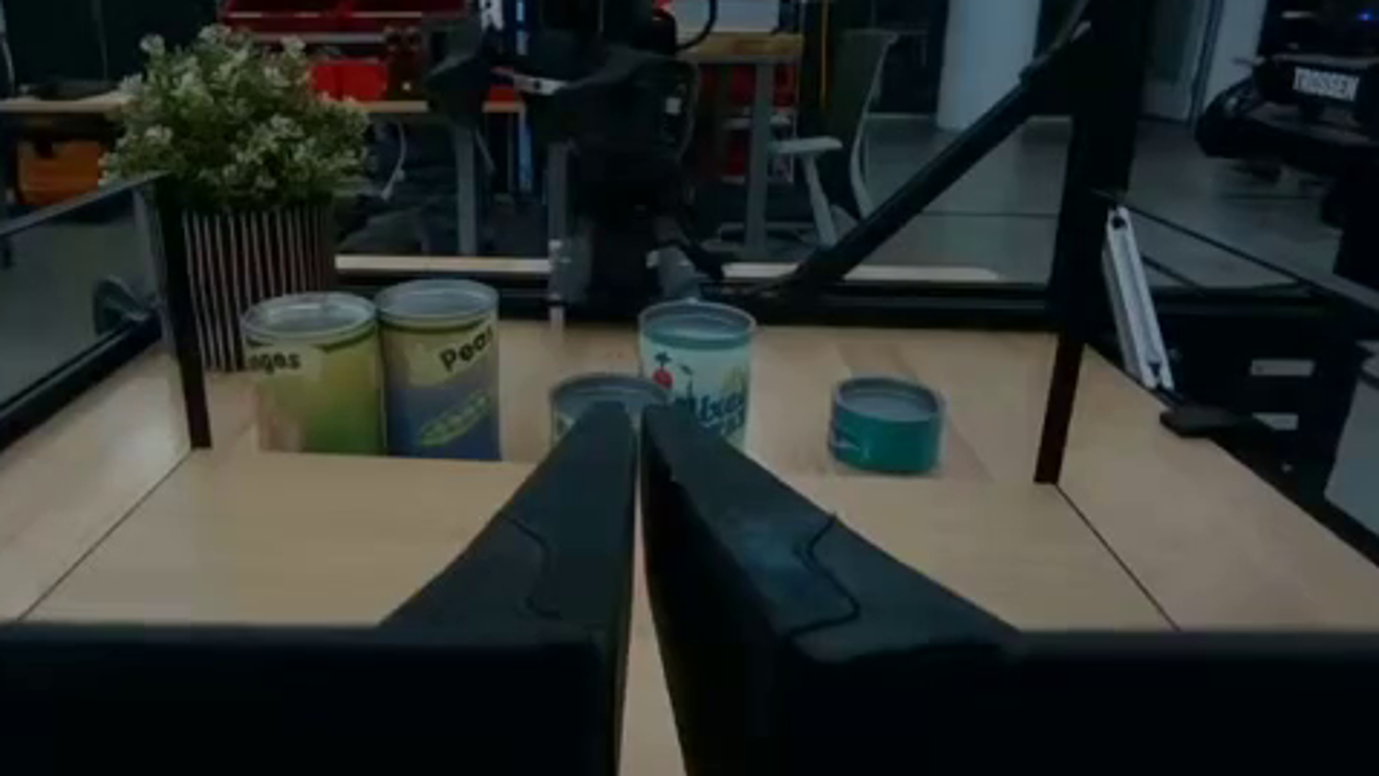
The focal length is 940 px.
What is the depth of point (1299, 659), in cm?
3.5
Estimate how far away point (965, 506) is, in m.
0.403
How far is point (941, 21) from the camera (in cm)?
425.0
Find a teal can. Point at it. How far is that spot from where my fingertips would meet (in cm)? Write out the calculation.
Where the fingertips would meet: at (652, 458), depth ≈ 11.0 cm
Teal can: at (890, 411), depth ≈ 53.4 cm
Forward = object depth − fingertip depth = 53.4 − 11.0 = 42.4 cm
Right of the fingertips ≈ 17.5 cm
Down from the fingertips ≈ 4.7 cm
Distance = √(forward² + right² + down²) = √(42.4² + 17.5² + 4.7²) = 46.1 cm
